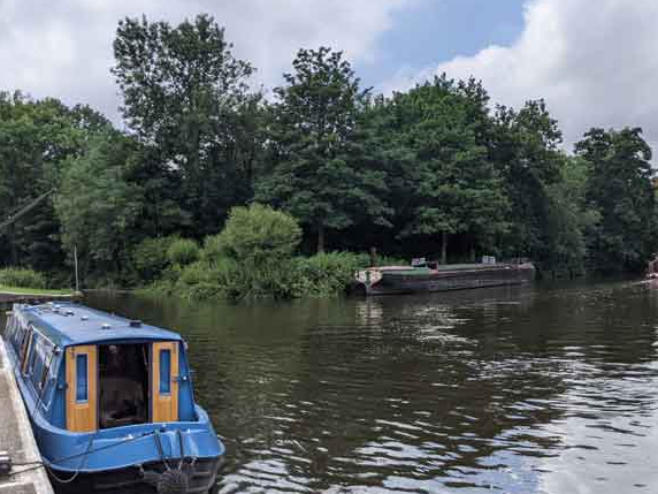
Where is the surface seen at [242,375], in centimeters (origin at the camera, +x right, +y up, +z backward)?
(-229, -341, -1770)

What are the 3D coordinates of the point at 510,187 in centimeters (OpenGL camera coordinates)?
(1746, 577, -6336)

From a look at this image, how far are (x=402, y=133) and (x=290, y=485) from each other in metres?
52.6

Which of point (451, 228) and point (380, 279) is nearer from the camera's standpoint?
point (380, 279)

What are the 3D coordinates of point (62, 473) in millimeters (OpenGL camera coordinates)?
(-3481, -2970, -8879)

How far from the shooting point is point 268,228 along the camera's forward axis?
46.0 meters

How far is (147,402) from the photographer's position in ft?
33.3

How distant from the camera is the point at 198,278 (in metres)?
47.0

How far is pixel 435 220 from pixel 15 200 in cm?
3984

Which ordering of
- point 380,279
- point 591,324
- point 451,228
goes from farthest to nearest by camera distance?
point 451,228
point 380,279
point 591,324

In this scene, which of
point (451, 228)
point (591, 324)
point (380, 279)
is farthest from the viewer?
point (451, 228)

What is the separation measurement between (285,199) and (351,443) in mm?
41051

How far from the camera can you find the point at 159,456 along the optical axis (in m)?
8.41

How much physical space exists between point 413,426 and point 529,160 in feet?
186

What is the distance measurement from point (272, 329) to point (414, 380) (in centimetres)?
1141

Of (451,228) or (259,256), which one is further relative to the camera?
(451,228)

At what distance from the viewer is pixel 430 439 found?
11.8m

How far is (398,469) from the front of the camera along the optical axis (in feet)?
33.7

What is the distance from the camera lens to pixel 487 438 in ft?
38.4

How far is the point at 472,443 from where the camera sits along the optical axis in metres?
11.4

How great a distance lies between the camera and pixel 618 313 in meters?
30.8

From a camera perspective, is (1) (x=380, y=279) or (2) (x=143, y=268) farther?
(2) (x=143, y=268)

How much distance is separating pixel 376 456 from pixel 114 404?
4.27 m
